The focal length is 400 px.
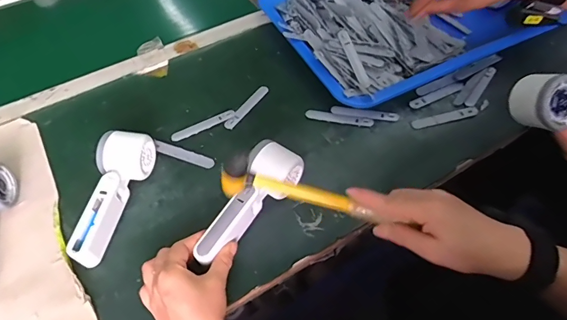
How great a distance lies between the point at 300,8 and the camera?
0.674 metres

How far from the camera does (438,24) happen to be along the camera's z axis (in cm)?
70.6

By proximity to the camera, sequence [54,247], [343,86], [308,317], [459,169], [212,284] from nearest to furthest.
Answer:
[212,284] < [54,247] < [459,169] < [343,86] < [308,317]

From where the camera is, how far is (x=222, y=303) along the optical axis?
0.396 meters

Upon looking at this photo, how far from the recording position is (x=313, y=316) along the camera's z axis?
2.479 ft

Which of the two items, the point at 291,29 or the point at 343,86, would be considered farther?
the point at 291,29

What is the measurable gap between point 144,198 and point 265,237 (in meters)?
0.166

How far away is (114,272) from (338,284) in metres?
0.434

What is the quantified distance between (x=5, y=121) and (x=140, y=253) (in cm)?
31.8

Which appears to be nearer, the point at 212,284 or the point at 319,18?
the point at 212,284

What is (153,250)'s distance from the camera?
470 millimetres

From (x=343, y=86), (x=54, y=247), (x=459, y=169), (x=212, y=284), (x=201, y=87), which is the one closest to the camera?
(x=212, y=284)

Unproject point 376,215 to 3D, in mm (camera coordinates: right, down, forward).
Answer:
(91, 54, 392)

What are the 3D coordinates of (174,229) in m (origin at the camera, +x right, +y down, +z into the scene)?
(-0.130, 0.083, 0.485)

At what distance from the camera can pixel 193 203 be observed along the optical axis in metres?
0.508

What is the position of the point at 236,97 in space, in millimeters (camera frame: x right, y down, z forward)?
(-71, -95, 616)

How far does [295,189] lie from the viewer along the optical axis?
1.287 ft

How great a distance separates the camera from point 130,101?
24.48 inches

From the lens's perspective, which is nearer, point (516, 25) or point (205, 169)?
point (205, 169)

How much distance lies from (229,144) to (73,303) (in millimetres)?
265

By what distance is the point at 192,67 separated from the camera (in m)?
0.663

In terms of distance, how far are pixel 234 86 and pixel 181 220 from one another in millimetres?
242

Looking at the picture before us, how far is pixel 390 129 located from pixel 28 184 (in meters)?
0.489
